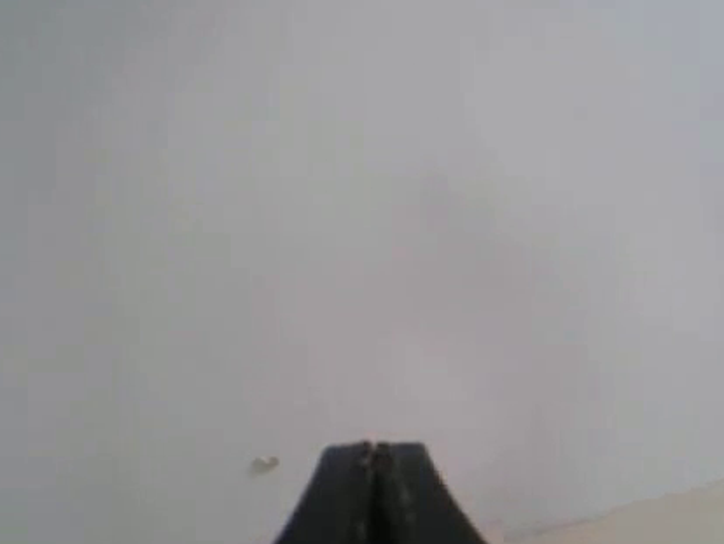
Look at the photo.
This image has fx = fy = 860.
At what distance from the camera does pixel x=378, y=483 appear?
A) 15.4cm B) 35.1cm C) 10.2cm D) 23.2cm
C)
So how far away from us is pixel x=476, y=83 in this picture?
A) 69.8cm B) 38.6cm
A)
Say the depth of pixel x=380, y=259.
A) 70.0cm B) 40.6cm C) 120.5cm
A)
